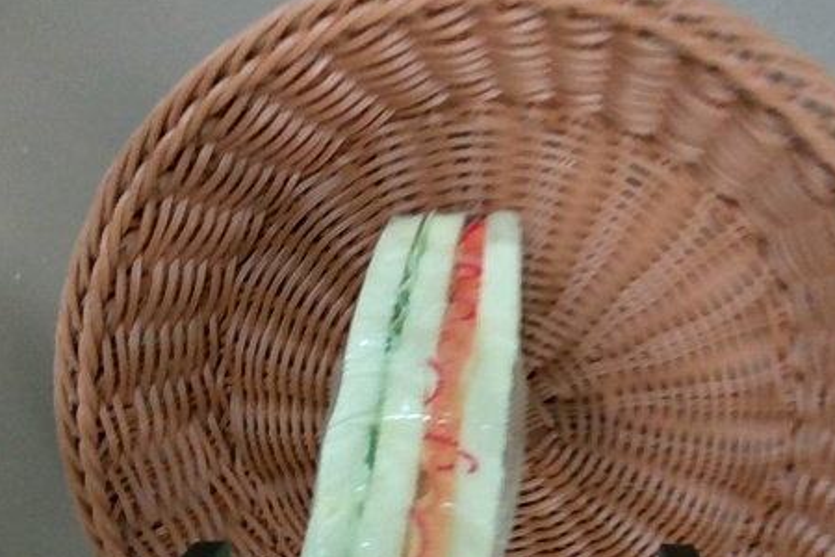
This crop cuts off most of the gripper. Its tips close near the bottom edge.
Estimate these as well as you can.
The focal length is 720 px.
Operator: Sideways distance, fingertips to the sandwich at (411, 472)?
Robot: 12 mm to the left.
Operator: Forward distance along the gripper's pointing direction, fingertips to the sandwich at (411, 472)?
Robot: 29 mm.
